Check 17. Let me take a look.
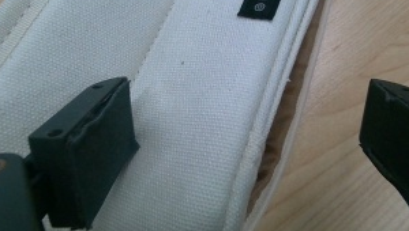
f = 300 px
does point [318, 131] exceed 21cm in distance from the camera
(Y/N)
N.
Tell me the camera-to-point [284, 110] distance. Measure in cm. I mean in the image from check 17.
13.0
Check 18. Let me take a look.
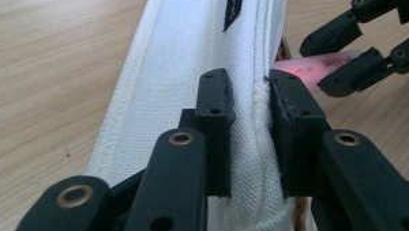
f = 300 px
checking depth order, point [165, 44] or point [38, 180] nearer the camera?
point [38, 180]
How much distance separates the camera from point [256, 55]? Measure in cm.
11.8
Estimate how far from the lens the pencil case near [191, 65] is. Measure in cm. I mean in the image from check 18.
20.6
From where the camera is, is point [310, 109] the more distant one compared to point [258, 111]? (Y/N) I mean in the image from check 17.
Y.
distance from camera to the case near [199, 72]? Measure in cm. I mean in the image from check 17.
11.6
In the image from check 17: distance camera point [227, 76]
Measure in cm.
11.1
